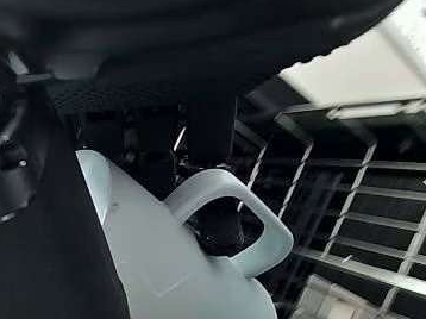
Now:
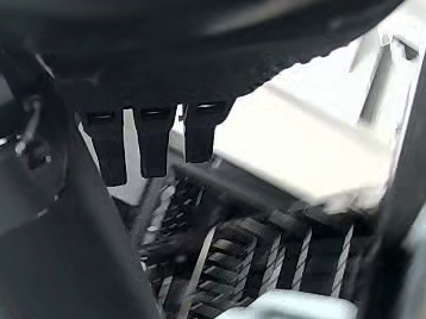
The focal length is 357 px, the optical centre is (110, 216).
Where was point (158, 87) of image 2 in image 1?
on the gripper
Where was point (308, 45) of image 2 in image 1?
on the gripper
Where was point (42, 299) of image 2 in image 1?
on the gripper
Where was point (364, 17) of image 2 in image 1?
on the gripper
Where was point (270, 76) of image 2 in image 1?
on the gripper
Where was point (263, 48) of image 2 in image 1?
on the gripper
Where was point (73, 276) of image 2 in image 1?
on the gripper
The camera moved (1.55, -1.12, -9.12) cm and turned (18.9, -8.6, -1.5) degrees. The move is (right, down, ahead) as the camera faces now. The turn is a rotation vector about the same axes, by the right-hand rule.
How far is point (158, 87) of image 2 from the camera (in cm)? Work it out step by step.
Same point in image 1: it moves with the camera, so can't triangulate
Estimated depth ~ 6.5 cm
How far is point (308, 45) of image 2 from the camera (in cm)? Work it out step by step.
Same point in image 1: it moves with the camera, so can't triangulate
Estimated depth ~ 5.2 cm
